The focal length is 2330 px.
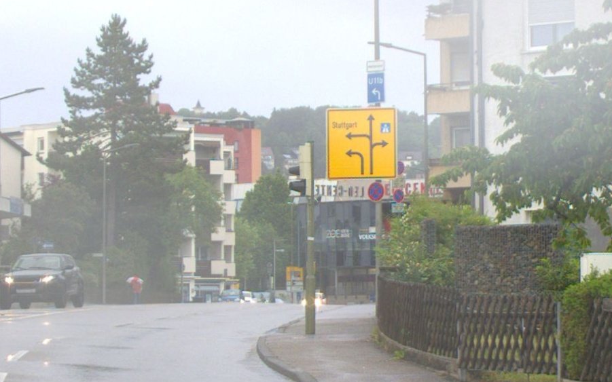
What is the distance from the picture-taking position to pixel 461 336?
26.4 meters

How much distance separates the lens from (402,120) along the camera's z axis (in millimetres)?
48643

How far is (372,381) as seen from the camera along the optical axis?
25.0 metres

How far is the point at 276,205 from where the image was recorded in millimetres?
48674

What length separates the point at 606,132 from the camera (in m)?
27.9

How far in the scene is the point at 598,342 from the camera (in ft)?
71.8

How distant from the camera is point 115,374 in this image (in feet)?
85.4

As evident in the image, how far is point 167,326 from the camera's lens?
1912 inches

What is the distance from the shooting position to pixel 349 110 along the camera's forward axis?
48911 mm
